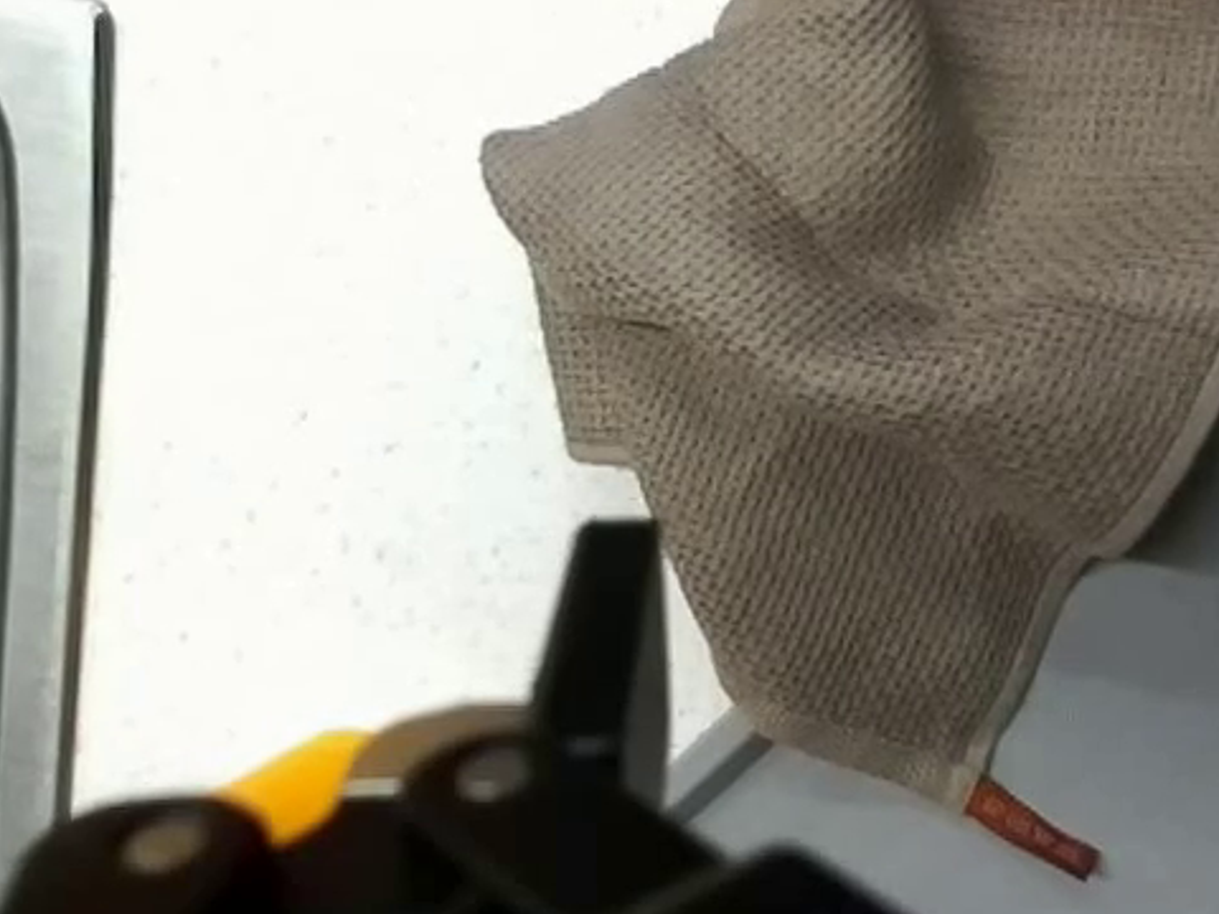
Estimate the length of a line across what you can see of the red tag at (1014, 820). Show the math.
Real size ≈ 4.6 cm
Edge pixels: (972, 792), (1093, 872)
Size in pixels = √((1093 − 972)² + (872 − 792)²) = 145 px
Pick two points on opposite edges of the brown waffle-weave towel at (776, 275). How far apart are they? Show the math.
Real size ≈ 21.6 cm
Edge pixels: (483, 166), (1202, 433)
Size in pixels = √((1202 − 483)² + (433 − 166)²) = 767 px
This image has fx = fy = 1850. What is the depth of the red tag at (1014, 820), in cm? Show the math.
Depth = focal length × real size / size in pixels = 1850 × 4.6 / 145 = 58.7 cm
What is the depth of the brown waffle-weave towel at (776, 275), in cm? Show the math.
Depth = focal length × real size / size in pixels = 1850 × 21.6 / 767 = 52.1 cm
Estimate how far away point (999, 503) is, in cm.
52.8
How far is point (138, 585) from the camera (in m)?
0.641
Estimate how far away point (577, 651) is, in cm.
12.9
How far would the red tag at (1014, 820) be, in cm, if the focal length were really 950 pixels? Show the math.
Depth = focal length × real size / size in pixels = 950 × 4.6 / 145 = 30.1 cm
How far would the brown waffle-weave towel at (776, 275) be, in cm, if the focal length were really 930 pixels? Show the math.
Depth = focal length × real size / size in pixels = 930 × 21.6 / 767 = 26.2 cm
